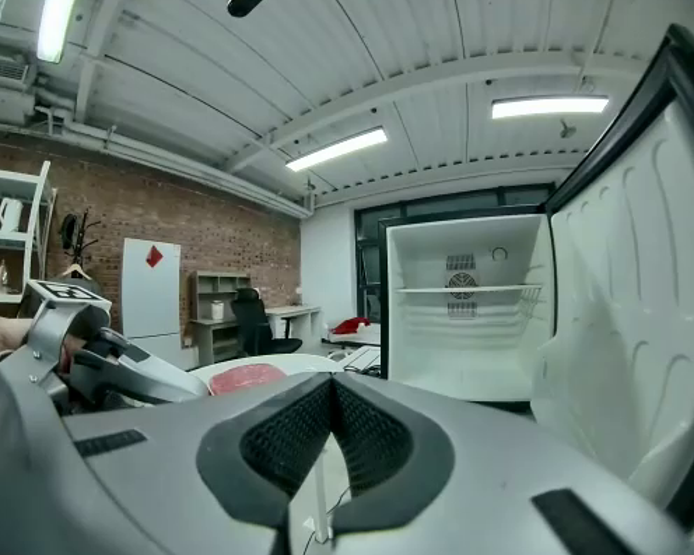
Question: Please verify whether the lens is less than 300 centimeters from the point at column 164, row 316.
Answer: yes

